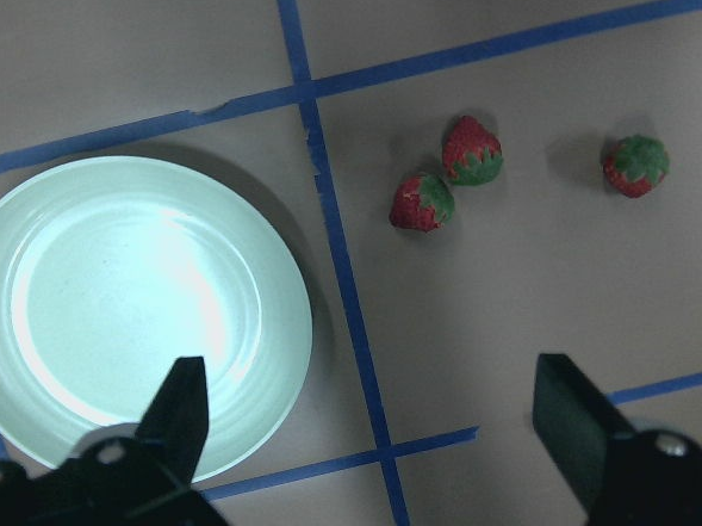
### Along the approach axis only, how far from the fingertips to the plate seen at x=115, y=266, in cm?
The forward offset of the plate seen at x=115, y=266 from the gripper's fingertips along the approach axis is 15.3 centimetres.

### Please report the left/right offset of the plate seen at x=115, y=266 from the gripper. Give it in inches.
The side offset from the fingertips to the plate seen at x=115, y=266 works out to 5.4 inches to the left.

